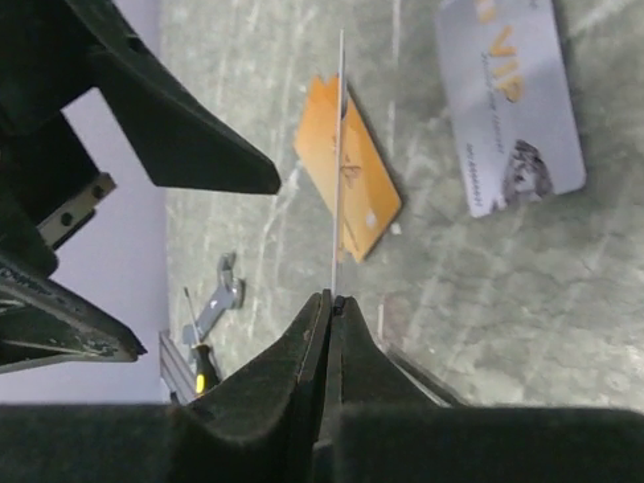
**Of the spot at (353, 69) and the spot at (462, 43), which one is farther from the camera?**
Farther: the spot at (353, 69)

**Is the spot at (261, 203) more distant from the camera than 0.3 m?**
yep

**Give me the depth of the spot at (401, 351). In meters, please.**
Approximately 0.284 m.

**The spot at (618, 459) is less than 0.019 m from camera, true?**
nope

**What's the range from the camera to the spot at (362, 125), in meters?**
Maybe 0.293 m.

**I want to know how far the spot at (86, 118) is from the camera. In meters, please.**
0.711 m from the camera.

